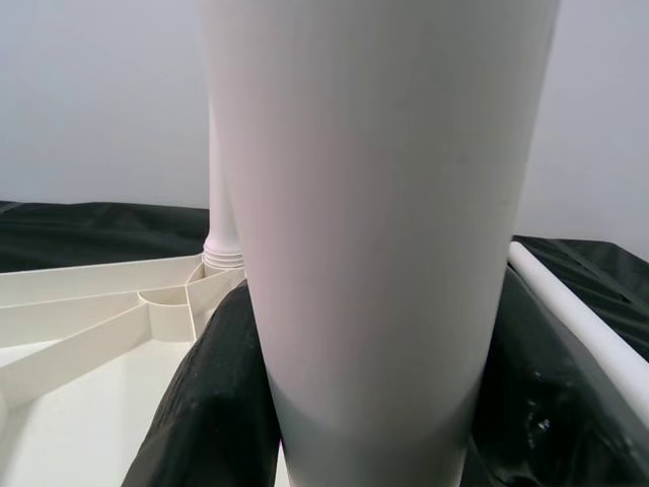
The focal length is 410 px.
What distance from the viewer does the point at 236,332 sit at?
0.208 feet

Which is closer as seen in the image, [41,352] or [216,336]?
[216,336]

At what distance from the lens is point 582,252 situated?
614mm

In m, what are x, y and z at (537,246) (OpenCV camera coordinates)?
(0.325, 0.009, 0.617)

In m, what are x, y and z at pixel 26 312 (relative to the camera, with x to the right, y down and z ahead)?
(-0.235, 0.058, 0.318)

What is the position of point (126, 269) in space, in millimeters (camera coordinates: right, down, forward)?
(-184, 27, 375)

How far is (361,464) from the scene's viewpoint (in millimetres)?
61

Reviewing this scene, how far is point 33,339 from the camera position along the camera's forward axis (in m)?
0.32

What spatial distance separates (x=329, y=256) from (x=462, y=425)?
3.6cm

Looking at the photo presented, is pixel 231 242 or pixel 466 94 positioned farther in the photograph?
pixel 231 242

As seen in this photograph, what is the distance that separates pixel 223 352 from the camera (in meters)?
0.06

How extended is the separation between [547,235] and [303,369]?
2.151ft

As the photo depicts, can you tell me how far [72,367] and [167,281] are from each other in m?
0.11

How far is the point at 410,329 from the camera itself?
0.173ft

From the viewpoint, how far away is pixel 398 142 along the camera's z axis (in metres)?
0.05

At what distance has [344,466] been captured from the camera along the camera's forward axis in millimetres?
61

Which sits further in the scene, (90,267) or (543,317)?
(90,267)

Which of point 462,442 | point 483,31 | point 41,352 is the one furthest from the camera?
point 41,352

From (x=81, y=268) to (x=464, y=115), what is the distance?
0.40 metres

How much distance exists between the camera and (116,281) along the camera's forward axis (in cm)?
37.1

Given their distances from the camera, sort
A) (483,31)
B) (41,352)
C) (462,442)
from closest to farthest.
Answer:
1. (483,31)
2. (462,442)
3. (41,352)

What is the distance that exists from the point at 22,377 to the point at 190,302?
12.3 cm

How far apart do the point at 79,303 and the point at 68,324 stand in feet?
0.06
